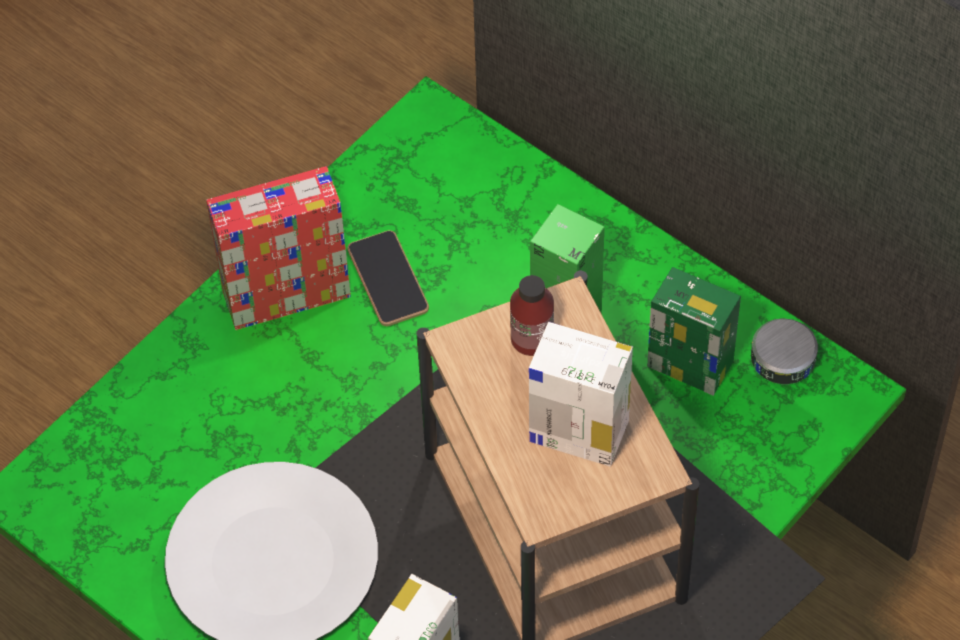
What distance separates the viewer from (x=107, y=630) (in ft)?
12.889

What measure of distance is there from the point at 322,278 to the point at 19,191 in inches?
44.01

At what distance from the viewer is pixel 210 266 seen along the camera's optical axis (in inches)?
168.97

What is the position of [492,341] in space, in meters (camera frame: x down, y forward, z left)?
(0.026, 3.104, -0.015)

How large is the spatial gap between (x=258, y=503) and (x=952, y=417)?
51.08 inches

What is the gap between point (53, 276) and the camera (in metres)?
4.287

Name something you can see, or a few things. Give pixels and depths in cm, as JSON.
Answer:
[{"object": "box", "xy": [280, 247], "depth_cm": 334.7}, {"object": "bottle", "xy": [530, 314], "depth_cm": 302.5}]

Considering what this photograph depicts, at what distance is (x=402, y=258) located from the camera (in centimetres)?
351.3

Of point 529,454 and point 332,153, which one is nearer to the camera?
point 529,454

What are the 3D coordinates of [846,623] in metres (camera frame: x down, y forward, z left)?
(0.454, 3.910, -0.548)

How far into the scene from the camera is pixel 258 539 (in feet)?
10.773

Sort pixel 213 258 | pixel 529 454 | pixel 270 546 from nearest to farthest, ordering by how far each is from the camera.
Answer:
pixel 529 454
pixel 270 546
pixel 213 258

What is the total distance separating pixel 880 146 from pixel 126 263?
1.493 meters

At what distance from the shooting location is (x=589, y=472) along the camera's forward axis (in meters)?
3.003

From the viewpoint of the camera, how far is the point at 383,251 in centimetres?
352.0

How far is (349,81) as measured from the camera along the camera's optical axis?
4.500m

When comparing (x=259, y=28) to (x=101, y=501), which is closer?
(x=101, y=501)

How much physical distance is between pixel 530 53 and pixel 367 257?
16.27 inches
